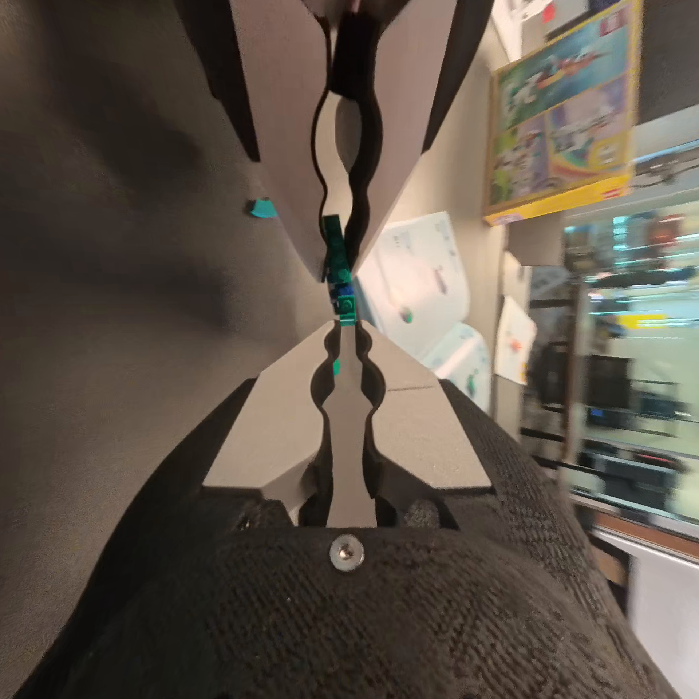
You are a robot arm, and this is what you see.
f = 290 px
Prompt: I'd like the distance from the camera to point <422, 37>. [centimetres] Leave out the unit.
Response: 9.0

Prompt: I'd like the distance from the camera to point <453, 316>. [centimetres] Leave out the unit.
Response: 31.8

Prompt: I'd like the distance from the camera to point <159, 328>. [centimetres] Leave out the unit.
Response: 12.6

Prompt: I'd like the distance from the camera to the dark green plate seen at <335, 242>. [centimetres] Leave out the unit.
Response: 13.8

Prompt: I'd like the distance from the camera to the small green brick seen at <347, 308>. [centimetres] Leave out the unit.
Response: 14.1

